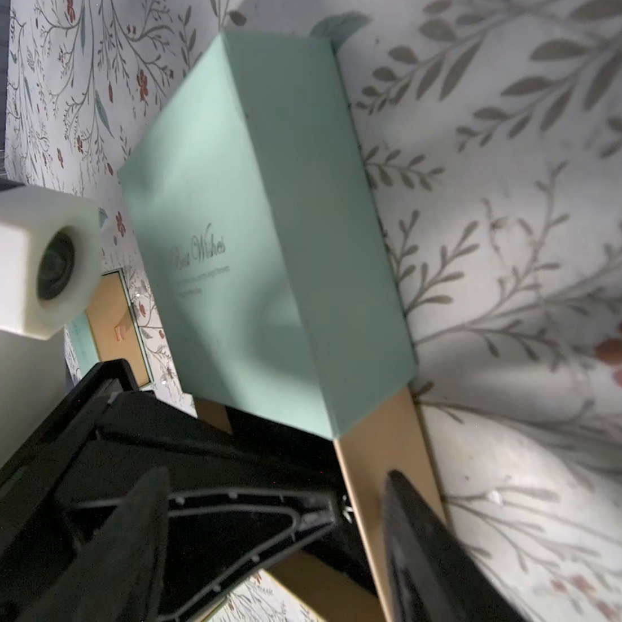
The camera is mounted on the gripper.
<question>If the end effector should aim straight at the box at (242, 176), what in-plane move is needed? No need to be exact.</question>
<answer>Left 1 cm and up 7 cm</answer>
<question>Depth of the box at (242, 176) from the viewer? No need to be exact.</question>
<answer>9 cm</answer>
